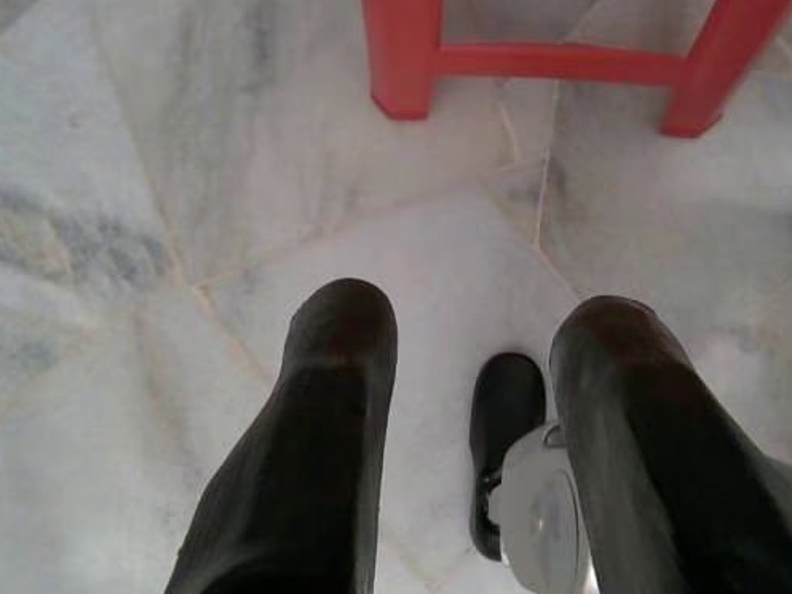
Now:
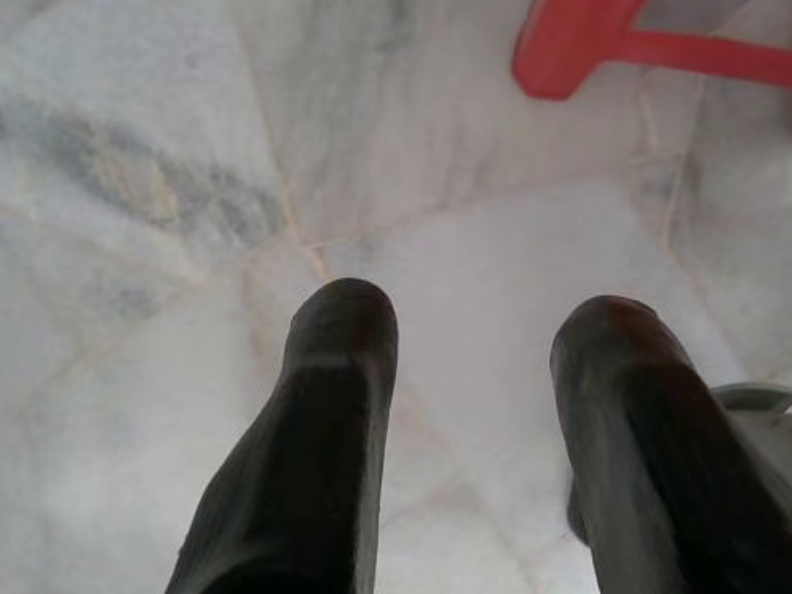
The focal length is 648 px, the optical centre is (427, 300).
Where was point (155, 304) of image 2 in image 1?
[54, 354]
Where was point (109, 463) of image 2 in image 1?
[20, 515]
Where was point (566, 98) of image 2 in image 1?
[424, 117]
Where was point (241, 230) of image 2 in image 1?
[131, 276]
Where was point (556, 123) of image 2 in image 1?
[419, 143]
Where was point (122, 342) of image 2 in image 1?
[25, 395]
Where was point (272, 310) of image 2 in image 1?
[164, 350]
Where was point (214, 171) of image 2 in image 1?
[102, 222]
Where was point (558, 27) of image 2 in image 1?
[377, 50]
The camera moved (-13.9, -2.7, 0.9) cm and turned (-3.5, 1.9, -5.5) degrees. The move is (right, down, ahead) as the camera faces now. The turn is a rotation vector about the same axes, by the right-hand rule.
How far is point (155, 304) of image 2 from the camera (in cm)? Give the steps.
Match in image 1: (54, 354)
Lens distortion: small
Corrected for the turn = (54, 354) rotated by (3.5, -1.9, 5.5) degrees = (24, 277)
Parallax in x = 24 - 155 = -131 px
Pixels from centre = 24 - 427 = -403 px
Depth = (focal length * move right - pixels from centre * move ahead) / parallax = (648 * (-13.9) - (-403) * 0.9) / (-131) = (-9007.2 - (-362.7)) / (-131) = -8644.5 / (-131) = 66.0 cm
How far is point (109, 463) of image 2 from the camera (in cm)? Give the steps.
Match in image 1: (20, 515)
Lens distortion: small
Corrected for the turn = (20, 515) rotated by (3.5, -1.9, 5.5) degrees = (-21, 435)
Parallax in x = -21 - 109 = -130 px
Pixels from centre = -21 - 427 = -448 px
Depth = (focal length * move right - pixels from centre * move ahead) / parallax = (648 * (-13.9) - (-448) * 0.9) / (-130) = (-9007.2 - (-403.2)) / (-130) = -8604 / (-130) = 66.2 cm
